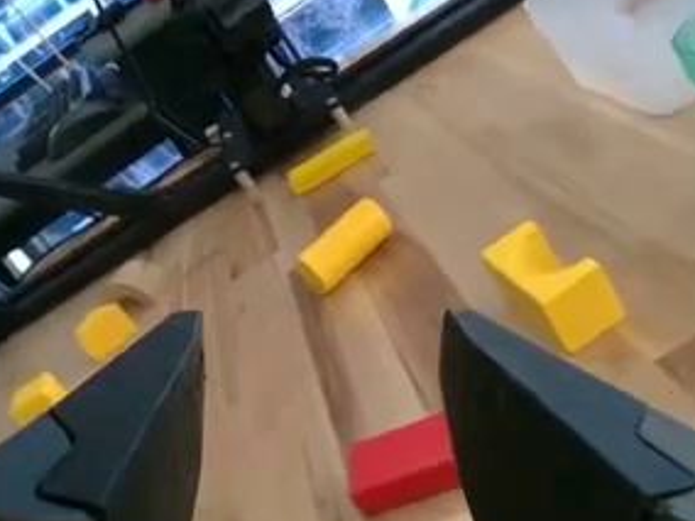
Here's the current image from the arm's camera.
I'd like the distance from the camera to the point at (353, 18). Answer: 326.9 centimeters
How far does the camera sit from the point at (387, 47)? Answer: 78.2 centimeters
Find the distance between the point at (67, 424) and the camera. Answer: 7.1 centimeters
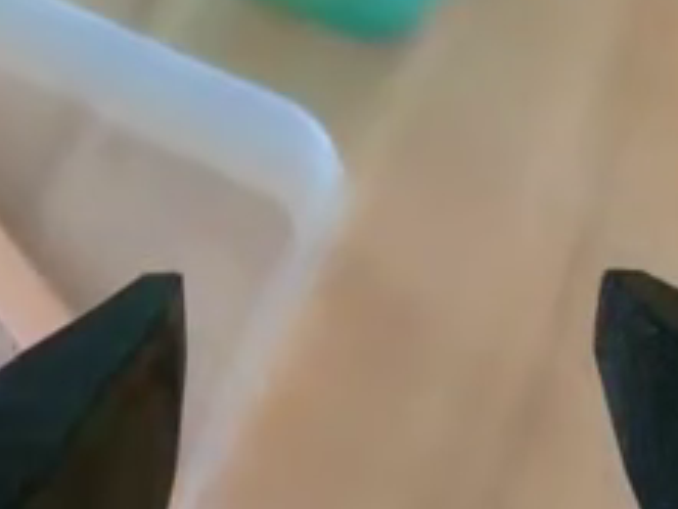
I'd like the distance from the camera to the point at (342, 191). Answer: 29.1 centimeters
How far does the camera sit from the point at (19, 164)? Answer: 29.2 centimeters
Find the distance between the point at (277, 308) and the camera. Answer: 28.5 centimeters
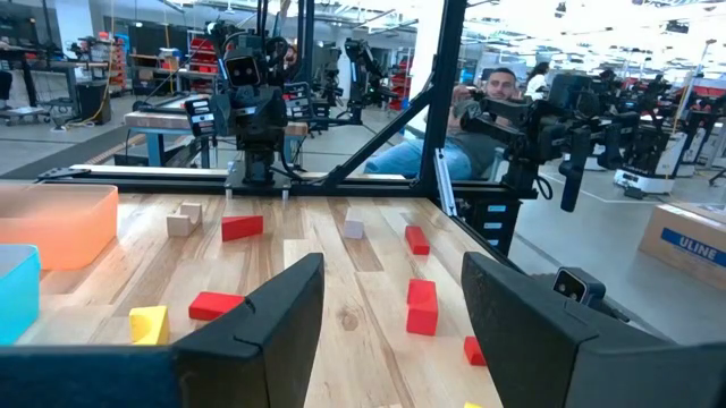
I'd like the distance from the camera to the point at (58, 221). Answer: 40.1 centimeters
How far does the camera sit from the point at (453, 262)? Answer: 53.7 centimeters
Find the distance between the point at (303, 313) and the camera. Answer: 7.9 centimeters
